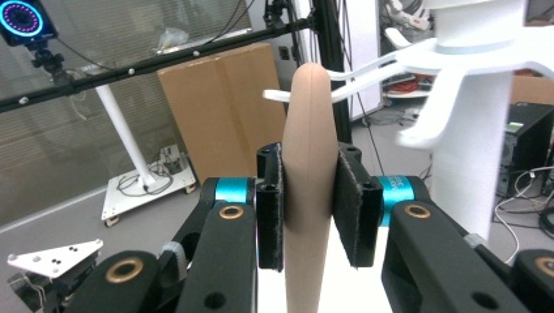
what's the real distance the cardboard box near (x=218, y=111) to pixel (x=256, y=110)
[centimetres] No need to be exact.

26 cm

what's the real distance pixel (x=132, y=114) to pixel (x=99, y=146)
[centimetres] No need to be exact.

39 cm

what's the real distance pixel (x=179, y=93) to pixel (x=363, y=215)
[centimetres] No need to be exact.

185 cm

